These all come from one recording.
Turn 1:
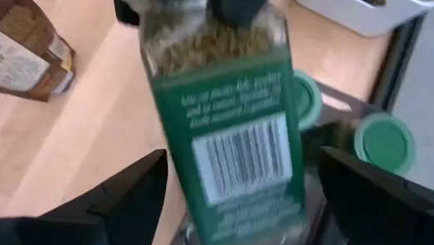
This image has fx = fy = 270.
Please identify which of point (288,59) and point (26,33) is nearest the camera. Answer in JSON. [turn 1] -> {"result": "point (288,59)"}
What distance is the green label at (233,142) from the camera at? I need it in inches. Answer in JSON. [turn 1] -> {"result_in": 3.0}
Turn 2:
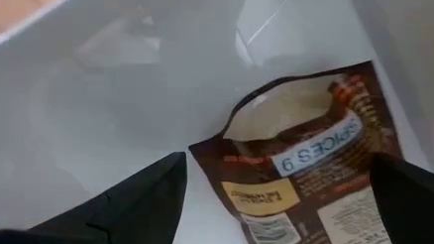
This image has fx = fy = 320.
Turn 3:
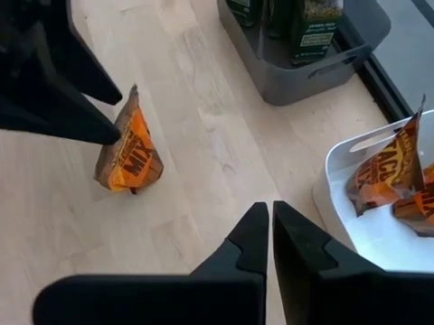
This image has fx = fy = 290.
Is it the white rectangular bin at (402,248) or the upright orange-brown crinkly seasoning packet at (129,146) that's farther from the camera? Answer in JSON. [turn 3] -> {"result": "white rectangular bin"}
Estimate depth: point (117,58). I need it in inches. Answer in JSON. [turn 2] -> {"result_in": 4.5}
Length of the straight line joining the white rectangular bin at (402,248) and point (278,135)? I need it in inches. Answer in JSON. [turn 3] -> {"result_in": 6.9}
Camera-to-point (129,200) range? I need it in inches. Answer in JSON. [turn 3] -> {"result_in": 12.6}
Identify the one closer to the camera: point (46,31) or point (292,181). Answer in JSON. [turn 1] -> {"result": "point (292,181)"}
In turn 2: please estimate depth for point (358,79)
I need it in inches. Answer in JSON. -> {"result_in": 4.2}
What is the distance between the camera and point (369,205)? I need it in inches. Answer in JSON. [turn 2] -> {"result_in": 4.6}
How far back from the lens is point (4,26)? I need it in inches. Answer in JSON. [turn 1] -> {"result_in": 7.6}
